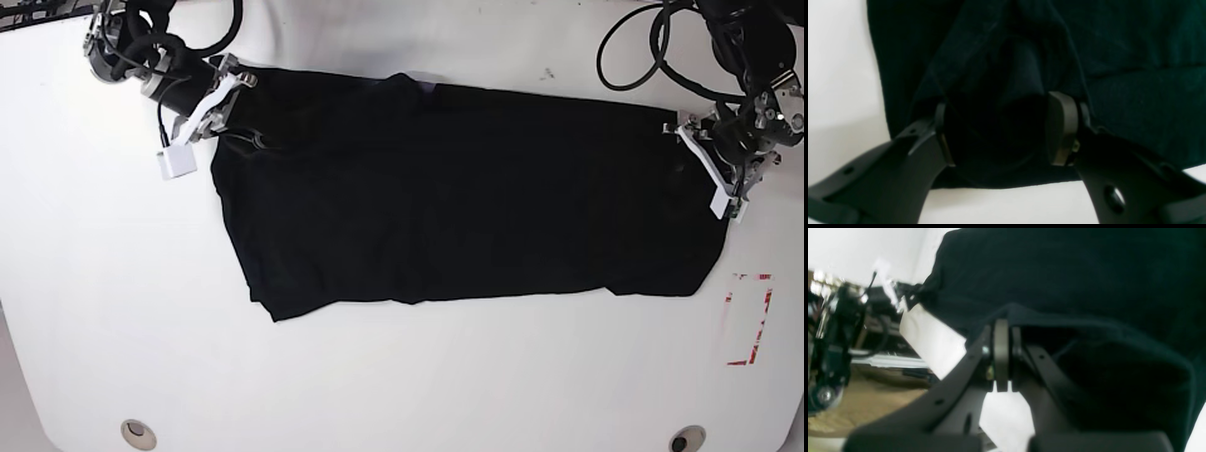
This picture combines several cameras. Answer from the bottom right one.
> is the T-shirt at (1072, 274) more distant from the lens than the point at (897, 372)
No.
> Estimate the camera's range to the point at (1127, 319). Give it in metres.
That's 0.172 metres.
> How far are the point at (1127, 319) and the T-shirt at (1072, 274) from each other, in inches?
About 3.3 inches apart.
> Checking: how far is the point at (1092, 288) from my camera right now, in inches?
7.6 inches or so.
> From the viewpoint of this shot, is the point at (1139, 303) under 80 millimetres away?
No.
